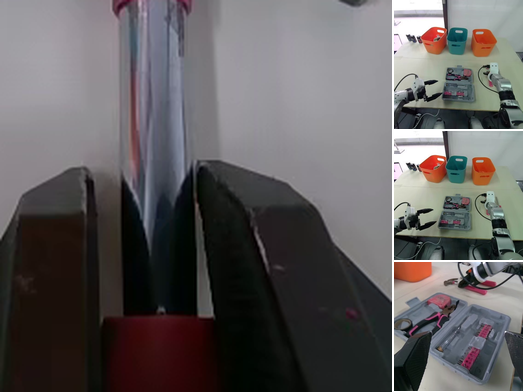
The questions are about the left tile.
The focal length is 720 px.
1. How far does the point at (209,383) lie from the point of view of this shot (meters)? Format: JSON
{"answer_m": 0.088}
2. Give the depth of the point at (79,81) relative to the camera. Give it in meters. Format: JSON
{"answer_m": 0.105}
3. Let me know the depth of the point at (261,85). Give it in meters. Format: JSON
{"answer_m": 0.112}
